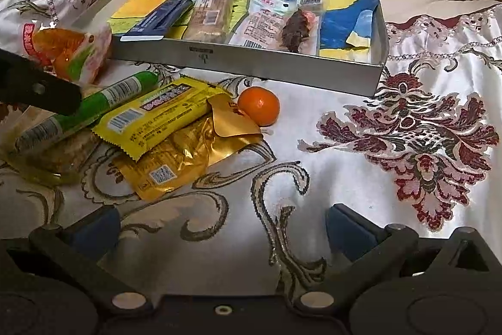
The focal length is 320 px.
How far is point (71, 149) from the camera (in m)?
0.202
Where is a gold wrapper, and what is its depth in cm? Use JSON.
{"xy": [182, 157], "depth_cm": 20.6}
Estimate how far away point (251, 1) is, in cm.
35.7
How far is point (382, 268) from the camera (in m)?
0.065
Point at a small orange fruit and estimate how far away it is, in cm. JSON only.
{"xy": [257, 103], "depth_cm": 23.9}
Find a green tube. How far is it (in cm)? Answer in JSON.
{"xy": [56, 128], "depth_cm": 19.3}
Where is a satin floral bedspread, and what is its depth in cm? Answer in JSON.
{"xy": [457, 139], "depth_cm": 18.7}
